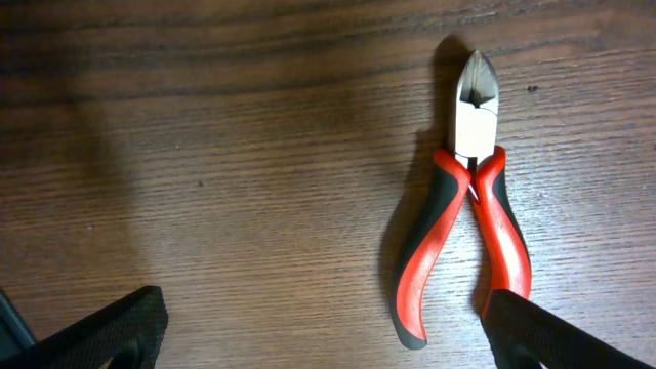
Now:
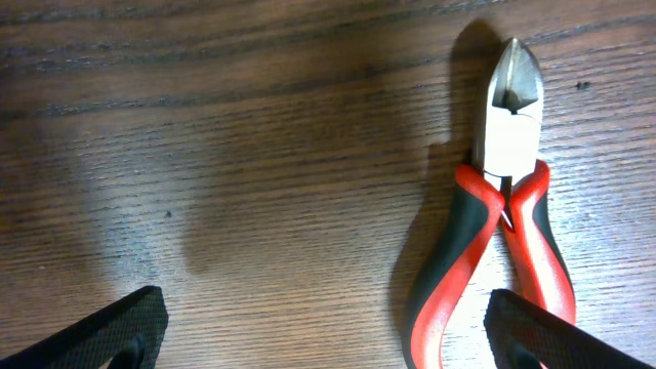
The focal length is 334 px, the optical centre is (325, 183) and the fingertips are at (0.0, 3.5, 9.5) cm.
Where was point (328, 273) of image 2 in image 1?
[329, 239]
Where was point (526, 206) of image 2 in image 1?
[487, 181]
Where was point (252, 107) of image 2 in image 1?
[275, 97]
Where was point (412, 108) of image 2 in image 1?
[400, 102]
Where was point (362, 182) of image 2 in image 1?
[359, 162]
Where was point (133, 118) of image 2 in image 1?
[179, 103]
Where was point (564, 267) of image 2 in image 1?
[520, 235]
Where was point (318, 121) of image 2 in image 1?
[325, 110]
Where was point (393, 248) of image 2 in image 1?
[383, 219]
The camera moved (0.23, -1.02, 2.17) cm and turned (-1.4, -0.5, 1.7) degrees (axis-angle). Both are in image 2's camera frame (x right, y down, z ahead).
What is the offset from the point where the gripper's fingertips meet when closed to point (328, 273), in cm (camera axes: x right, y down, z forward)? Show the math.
In image 1: (329, 239)
Lens distortion: small
Corrected for the turn = (329, 239) rotated by (1.4, 0.5, -1.7) degrees = (333, 230)
Disparity in y = 230 − 273 = -43 px
Pixels from centre = 230 − 183 = 47 px
Depth = (focal length × move down − pixels from centre × move ahead) / disparity = (334 × (-1.02) − 47 × 2.17) / (-43) = (-340.68 − 101.99) / (-43) = -442.67 / (-43) = 10.3 cm
Right of the camera = (x − centre x) × depth / focal length = (328 − 325) × 10.3 / 334 = 0.1 cm
Down from the camera = (y − centre y) × depth / focal length = (273 − 183) × 10.3 / 334 = 2.8 cm
Offset = (right, down, depth) − fingertips = (0.1, 2.8, 10.3) − (0.0, 3.5, 9.5) = (0.1, -0.7, 0.8) cm
Between the fingers? maybe
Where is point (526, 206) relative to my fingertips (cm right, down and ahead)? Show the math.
In image 1: (487, 181)
Lens distortion: small
Corrected for the turn = (487, 181) rotated by (1.4, 0.5, -1.7) degrees = (490, 168)
Disparity in y = 168 − 206 = -38 px
Pixels from centre = 168 − 183 = -15 px
Depth = (focal length × move down − pixels from centre × move ahead) / disparity = (334 × (-1.02) − (-15) × 2.17) / (-38) = (-340.68 − (-32.55)) / (-38) = -308.13 / (-38) = 8.1 cm
Right of the camera = (x − centre x) × depth / focal length = (526 − 325) × 8.1 / 334 = 4.9 cm
Down from the camera = (y − centre y) × depth / focal length = (206 − 183) × 8.1 / 334 = 0.6 cm
Offset = (right, down, depth) − fingertips = (4.9, 0.6, 8.1) − (0.0, 3.5, 9.5) = (4.9, -2.9, -1.4) cm
Between the fingers? no
